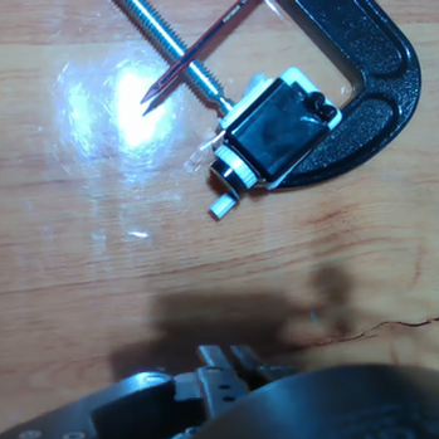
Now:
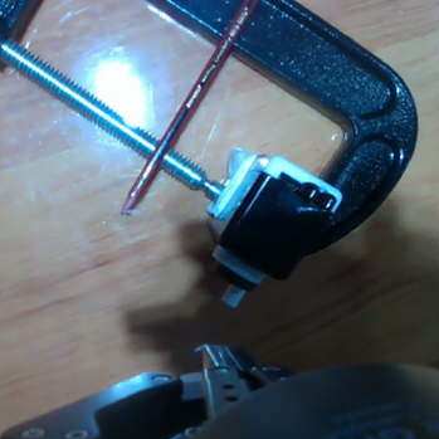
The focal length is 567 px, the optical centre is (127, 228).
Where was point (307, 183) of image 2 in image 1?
[315, 92]
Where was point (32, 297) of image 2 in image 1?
[36, 170]
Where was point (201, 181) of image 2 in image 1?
[218, 95]
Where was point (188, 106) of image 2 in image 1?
[223, 20]
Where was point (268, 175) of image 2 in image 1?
[282, 81]
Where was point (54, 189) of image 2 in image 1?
[82, 76]
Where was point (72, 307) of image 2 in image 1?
[70, 189]
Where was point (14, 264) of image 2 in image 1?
[28, 136]
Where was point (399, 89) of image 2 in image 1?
[410, 60]
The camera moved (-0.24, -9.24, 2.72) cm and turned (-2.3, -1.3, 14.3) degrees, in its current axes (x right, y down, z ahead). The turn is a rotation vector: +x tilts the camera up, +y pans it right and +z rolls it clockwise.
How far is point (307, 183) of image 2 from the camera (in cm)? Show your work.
Match in image 1: (315, 92)
Lens distortion: small
Corrected for the turn = (315, 92) rotated by (2.3, 1.3, -14.3) degrees = (288, 22)
Shift in y = 22 - 183 = -161 px
Pixels from centre = 22 - 228 = -206 px
Depth = (focal length × move down - pixels from centre × move ahead) / shift = (567 × (-9.24) - (-206) × 2.72) / (-161) = (-5239.08 - (-560.32)) / (-161) = -4678.76 / (-161) = 29.1 cm
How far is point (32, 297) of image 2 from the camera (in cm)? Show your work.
Match in image 1: (36, 170)
Lens distortion: small
Corrected for the turn = (36, 170) rotated by (2.3, 1.3, -14.3) degrees = (34, 170)
Shift in y = 170 - 297 = -127 px
Pixels from centre = 170 - 228 = -58 px
Depth = (focal length × move down - pixels from centre × move ahead) / shift = (567 × (-9.24) - (-58) × 2.72) / (-127) = (-5239.08 - (-157.76)) / (-127) = -5081.32 / (-127) = 40.0 cm
